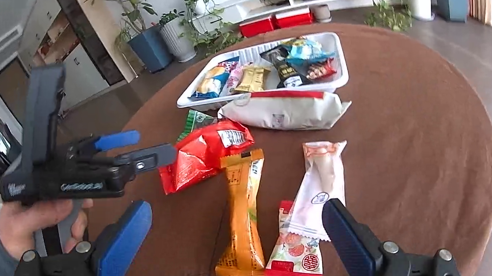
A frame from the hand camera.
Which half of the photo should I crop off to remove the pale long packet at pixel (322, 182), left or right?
Right

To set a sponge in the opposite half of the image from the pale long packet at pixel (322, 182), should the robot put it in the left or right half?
Left

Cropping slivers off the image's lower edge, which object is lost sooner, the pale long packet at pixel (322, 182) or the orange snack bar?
The orange snack bar

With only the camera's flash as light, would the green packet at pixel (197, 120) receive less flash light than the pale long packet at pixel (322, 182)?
Yes

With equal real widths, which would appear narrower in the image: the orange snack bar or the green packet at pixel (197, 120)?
The green packet

